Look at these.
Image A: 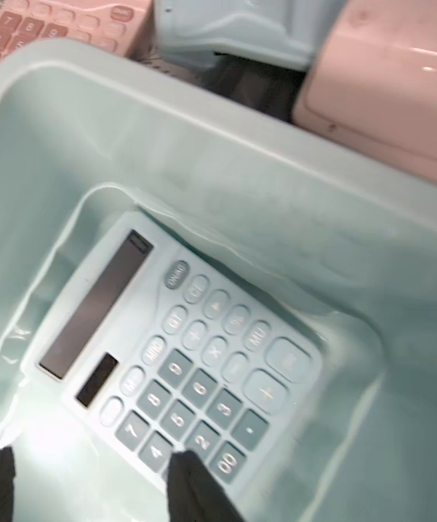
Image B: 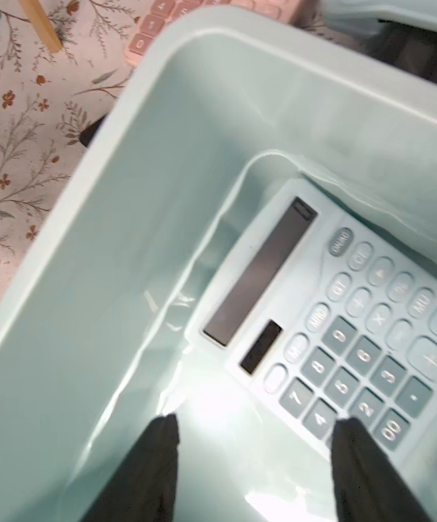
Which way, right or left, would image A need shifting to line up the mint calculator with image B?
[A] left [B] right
[B]

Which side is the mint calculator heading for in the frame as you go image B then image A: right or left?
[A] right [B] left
[B]

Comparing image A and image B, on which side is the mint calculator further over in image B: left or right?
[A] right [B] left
[A]

